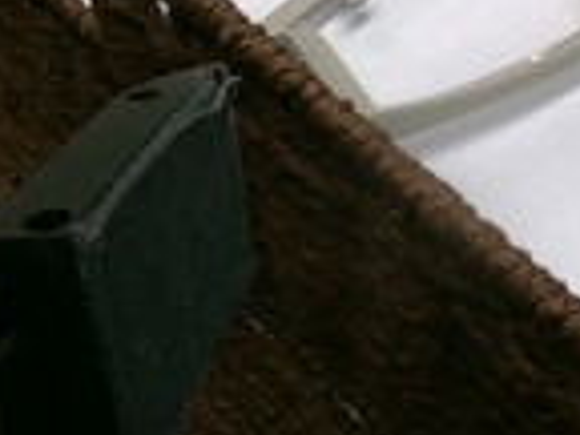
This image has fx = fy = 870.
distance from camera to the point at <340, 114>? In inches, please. 5.4 in
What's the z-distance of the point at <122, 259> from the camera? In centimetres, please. 8.5 cm
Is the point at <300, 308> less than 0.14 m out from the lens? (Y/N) N
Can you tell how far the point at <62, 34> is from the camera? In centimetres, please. 23.3 cm
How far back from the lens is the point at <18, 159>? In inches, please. 10.8 in
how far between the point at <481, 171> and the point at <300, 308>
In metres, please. 0.083 m
